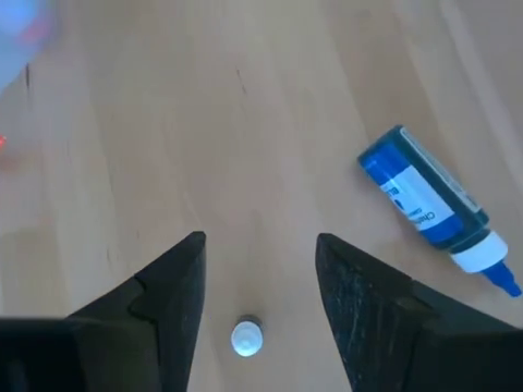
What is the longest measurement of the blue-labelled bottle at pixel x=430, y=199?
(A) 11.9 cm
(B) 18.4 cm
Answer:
A
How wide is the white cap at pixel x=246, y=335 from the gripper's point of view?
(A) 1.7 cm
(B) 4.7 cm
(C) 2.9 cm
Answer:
A
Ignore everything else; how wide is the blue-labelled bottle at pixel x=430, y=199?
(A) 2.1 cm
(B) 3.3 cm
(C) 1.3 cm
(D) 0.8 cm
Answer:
B
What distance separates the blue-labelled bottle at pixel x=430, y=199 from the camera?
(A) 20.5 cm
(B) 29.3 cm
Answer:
A
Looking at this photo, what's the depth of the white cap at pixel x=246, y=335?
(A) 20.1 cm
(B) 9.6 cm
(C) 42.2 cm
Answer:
A
